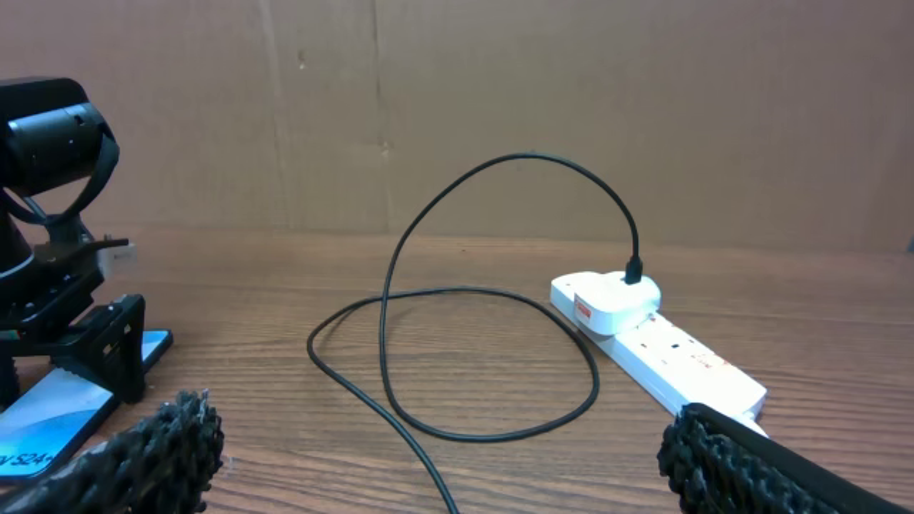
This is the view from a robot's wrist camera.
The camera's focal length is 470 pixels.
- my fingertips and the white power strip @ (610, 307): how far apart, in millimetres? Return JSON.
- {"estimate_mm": 311}
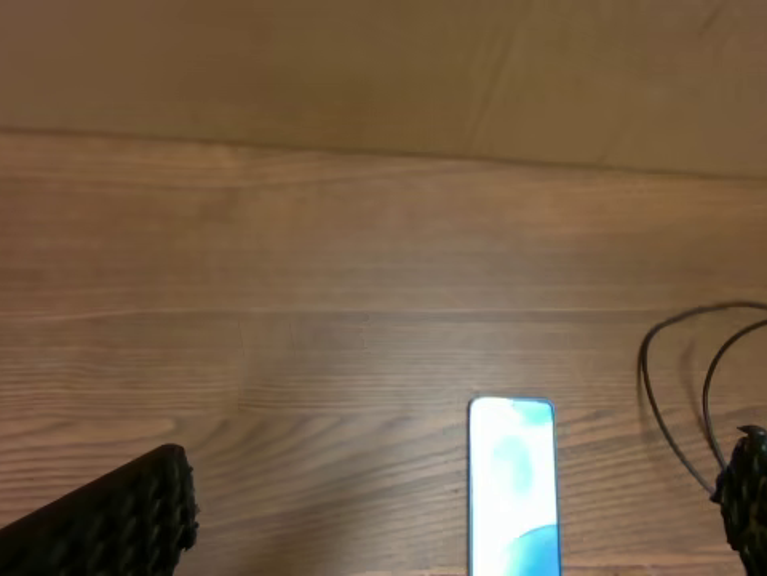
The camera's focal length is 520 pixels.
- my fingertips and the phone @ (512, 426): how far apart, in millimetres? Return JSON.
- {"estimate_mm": 368}
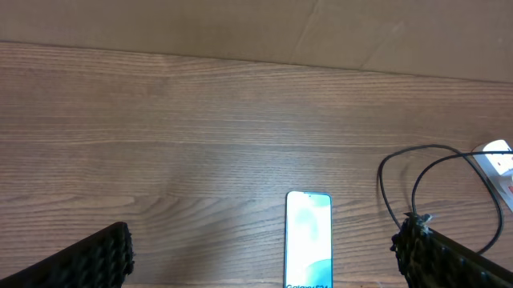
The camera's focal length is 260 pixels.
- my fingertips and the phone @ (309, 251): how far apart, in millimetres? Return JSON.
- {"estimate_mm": 350}
